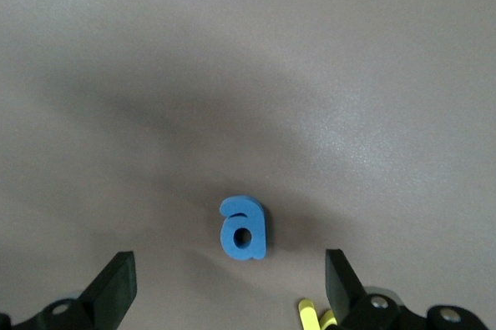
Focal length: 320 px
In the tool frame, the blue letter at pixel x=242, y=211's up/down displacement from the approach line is 0.9 in up.
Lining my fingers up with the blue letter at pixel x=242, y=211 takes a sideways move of 0.2 in to the right.
